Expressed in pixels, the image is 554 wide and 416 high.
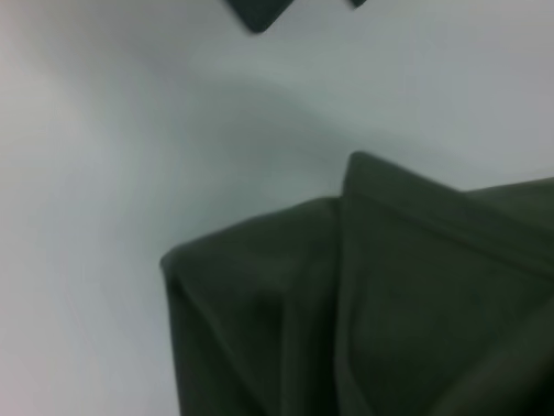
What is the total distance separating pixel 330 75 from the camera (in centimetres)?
31.7

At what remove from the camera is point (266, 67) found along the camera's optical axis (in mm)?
311

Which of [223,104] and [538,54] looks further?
[538,54]

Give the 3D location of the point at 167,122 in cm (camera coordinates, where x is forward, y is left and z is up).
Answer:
(29.3, 4.8, 3.8)

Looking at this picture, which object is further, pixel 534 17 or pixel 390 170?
pixel 534 17

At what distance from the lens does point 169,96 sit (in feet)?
0.972

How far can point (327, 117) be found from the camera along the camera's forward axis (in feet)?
1.015

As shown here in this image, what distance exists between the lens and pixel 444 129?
12.64 inches

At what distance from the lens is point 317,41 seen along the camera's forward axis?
0.323 meters

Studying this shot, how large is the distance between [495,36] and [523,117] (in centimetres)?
4.7

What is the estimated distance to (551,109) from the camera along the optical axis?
0.339m

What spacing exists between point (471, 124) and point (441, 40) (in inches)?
1.91

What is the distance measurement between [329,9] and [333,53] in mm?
25

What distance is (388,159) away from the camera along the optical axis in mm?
310

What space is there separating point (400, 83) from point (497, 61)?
57 mm

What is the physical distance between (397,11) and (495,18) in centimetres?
5.5

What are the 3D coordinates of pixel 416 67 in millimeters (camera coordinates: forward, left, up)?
(330, -69, 69)

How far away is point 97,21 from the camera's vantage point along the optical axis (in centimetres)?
30.0

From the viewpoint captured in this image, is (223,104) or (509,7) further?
(509,7)

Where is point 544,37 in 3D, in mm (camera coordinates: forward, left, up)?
(355, -140, 89)

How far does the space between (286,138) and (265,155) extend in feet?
0.043
